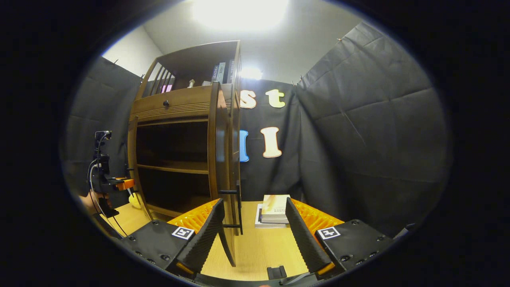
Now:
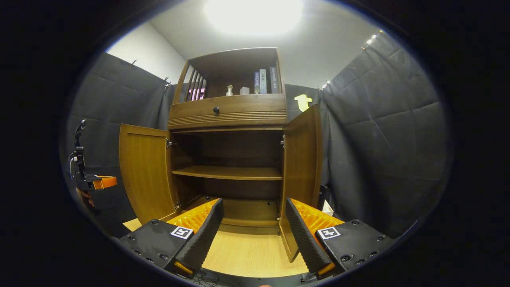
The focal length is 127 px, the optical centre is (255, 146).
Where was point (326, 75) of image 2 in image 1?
[301, 70]
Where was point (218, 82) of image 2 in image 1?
[185, 78]
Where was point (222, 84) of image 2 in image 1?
[187, 79]
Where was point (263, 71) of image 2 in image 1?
[222, 64]
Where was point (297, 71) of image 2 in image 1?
[272, 66]
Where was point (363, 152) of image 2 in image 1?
[334, 148]
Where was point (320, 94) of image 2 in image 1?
[294, 89]
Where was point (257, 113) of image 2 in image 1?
[200, 104]
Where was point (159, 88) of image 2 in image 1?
[135, 85]
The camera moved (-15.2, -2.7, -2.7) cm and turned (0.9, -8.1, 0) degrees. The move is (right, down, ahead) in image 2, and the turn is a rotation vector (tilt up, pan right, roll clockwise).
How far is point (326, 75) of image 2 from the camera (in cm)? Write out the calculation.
In image 1: (301, 70)
Lens distortion: too large to triangulate
Estimated depth ≈ 129.0 cm
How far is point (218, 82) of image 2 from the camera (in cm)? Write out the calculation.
In image 1: (185, 78)
Lens distortion: too large to triangulate
Estimated depth ≈ 89.8 cm
